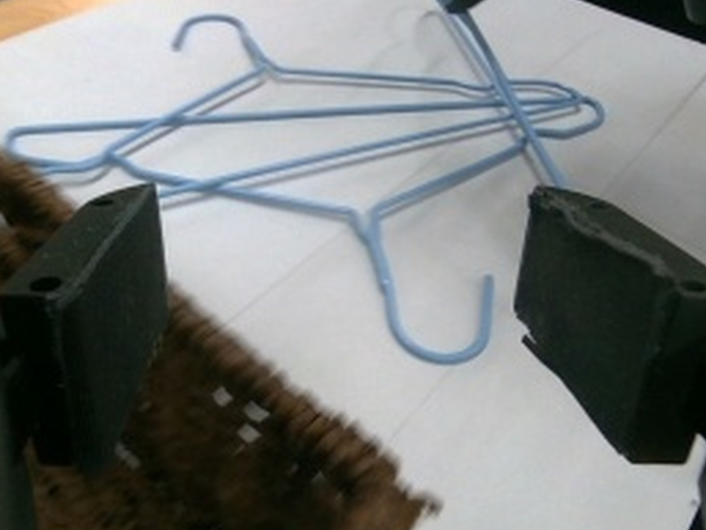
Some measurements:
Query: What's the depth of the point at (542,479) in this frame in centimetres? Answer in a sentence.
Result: Its depth is about 24.8cm.
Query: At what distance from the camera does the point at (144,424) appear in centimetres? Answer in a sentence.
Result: The camera is 18.9cm from the point at (144,424).
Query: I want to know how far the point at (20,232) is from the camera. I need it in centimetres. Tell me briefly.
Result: About 18.2cm from the camera.
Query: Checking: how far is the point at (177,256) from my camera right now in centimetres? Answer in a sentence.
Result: I'd estimate 30.1cm.
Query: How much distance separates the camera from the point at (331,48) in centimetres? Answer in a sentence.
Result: The depth is 45.7cm.
